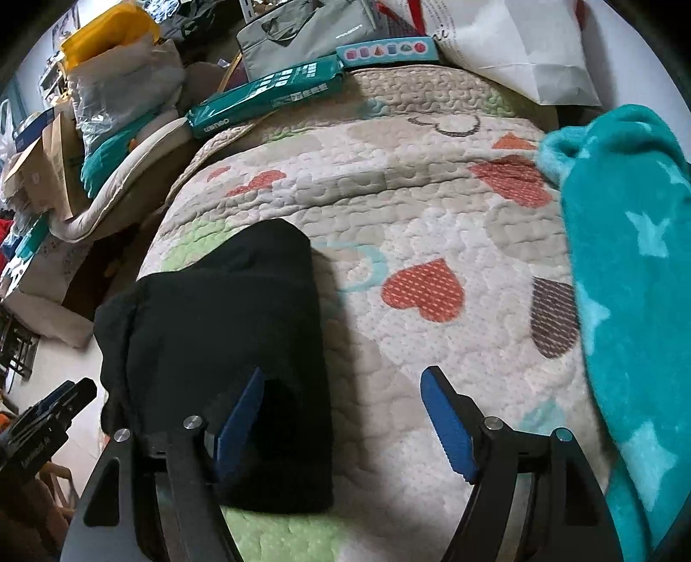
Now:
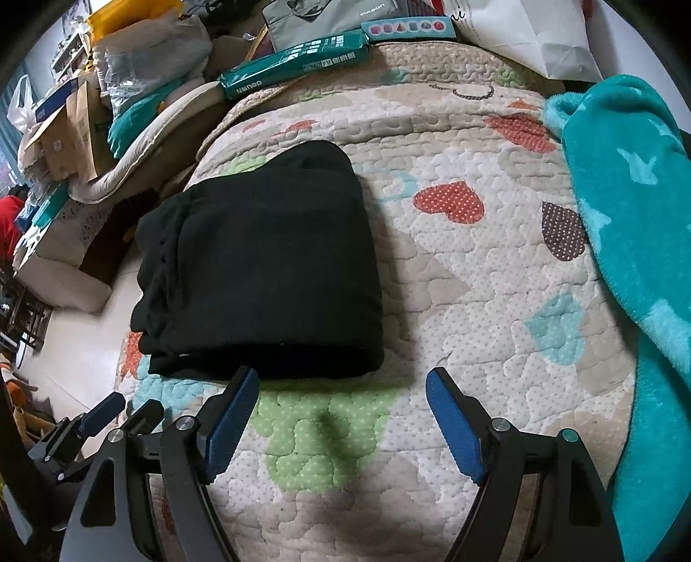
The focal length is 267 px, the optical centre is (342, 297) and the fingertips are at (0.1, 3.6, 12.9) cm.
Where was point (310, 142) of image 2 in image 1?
[260, 222]
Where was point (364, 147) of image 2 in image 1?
[330, 212]
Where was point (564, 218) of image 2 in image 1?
[556, 298]
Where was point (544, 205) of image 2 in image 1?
[535, 282]
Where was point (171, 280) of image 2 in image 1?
[125, 403]
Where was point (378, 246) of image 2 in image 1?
[336, 358]
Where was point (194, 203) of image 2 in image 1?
[139, 310]
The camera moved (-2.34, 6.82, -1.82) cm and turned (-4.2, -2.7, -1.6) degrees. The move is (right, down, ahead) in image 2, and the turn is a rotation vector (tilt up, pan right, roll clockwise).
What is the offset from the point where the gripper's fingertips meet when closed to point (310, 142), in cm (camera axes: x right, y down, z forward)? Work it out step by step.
Same point in image 1: (260, 222)
Lens distortion: too large to triangulate
Estimated depth ~ 21.6 cm
Right of the camera ~ -2.9 cm
Down from the camera ~ -14.5 cm
Offset = (right, down, depth) - fingertips = (-2.9, -14.5, 21.6) - (0.1, 3.6, 12.9) = (-3.0, -18.1, 8.7) cm
Between the fingers? no
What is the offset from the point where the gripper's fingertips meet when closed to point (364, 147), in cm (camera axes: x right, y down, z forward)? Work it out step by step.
Same point in image 1: (330, 212)
Lens distortion: too large to triangulate
Estimated depth ~ 27.5 cm
Right of the camera ~ 2.6 cm
Down from the camera ~ -17.5 cm
Offset = (right, down, depth) - fingertips = (2.6, -17.5, 27.5) - (0.1, 3.6, 12.9) = (2.5, -21.1, 14.6) cm
Between the fingers? no
